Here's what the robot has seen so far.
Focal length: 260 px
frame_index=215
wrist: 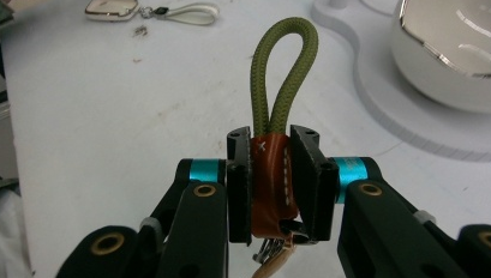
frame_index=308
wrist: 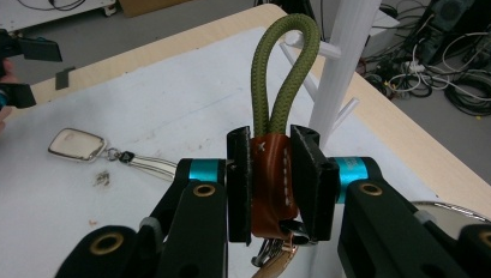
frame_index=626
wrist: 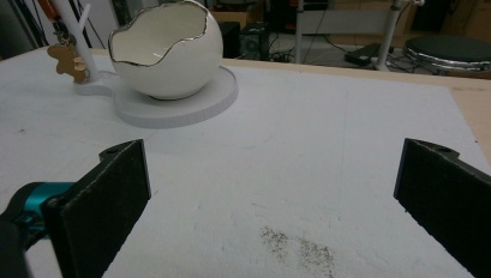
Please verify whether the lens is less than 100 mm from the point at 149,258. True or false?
False

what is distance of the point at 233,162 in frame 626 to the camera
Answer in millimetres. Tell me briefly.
It's about 249 mm away.

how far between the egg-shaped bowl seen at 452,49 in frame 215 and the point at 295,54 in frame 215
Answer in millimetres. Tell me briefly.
Close to 144 mm.

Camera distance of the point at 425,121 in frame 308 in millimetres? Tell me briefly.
Approximately 1154 mm.

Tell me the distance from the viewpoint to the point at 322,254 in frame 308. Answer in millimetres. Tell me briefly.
I'd estimate 258 mm.

